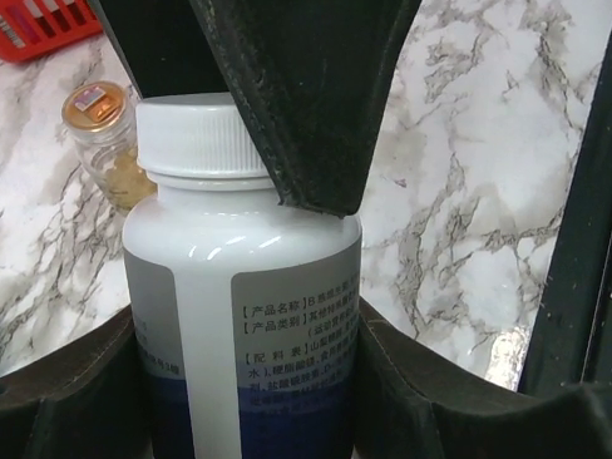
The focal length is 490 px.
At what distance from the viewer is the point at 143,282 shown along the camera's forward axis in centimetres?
9.0

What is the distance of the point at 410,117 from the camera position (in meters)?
0.388

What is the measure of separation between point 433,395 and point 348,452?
47mm

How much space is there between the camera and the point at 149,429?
11.4cm

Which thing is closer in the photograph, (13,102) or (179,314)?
(179,314)

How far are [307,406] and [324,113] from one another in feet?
0.182

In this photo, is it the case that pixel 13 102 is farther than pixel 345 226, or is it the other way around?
pixel 13 102

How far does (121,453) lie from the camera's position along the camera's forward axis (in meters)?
0.097

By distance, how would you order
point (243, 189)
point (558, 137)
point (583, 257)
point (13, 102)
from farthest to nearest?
point (13, 102)
point (558, 137)
point (583, 257)
point (243, 189)

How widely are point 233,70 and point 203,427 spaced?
66 mm

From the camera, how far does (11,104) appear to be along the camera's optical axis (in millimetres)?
413

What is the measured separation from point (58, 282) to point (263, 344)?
29.3 cm

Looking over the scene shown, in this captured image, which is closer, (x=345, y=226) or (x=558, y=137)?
(x=345, y=226)

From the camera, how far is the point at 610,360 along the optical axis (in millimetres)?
296

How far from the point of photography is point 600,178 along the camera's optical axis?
1.176 ft

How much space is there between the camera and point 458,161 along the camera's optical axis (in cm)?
36.6

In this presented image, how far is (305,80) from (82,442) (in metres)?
0.070

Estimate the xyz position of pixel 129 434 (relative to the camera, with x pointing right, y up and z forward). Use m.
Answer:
(-0.038, -0.044, 0.102)

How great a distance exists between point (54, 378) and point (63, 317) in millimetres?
267

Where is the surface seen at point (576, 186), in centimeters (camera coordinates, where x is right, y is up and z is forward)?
(19.0, 3.0, 35.5)

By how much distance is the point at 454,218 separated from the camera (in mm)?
343

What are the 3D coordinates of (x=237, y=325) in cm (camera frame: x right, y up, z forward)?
(-1.2, -1.7, 8.5)

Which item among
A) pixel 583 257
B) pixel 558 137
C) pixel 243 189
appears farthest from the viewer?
pixel 558 137
